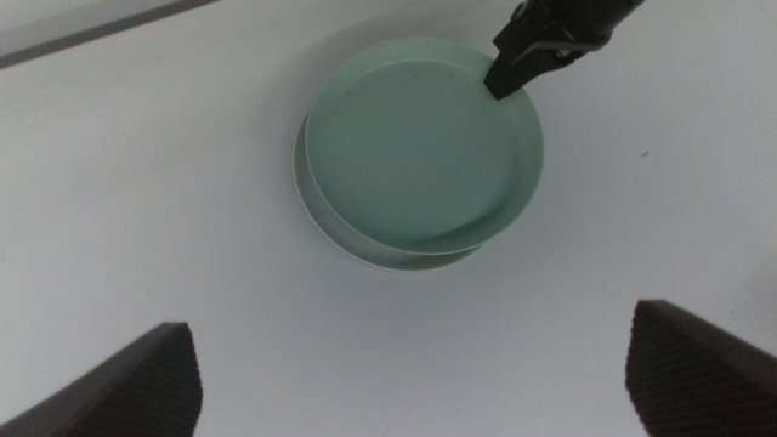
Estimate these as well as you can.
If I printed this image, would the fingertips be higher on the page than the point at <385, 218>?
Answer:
no
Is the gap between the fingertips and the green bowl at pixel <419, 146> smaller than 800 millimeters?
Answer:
yes
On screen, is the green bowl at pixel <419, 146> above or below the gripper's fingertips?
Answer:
above
